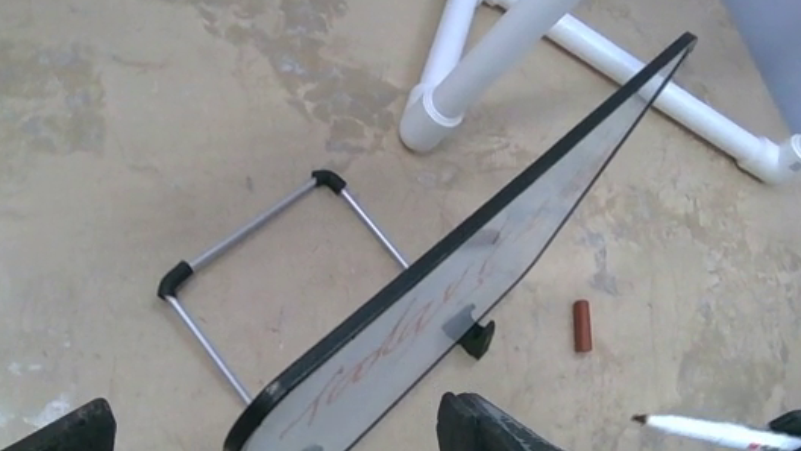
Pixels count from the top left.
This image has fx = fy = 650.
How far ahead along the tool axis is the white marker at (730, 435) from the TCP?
4.8 centimeters.

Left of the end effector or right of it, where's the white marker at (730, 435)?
Right.

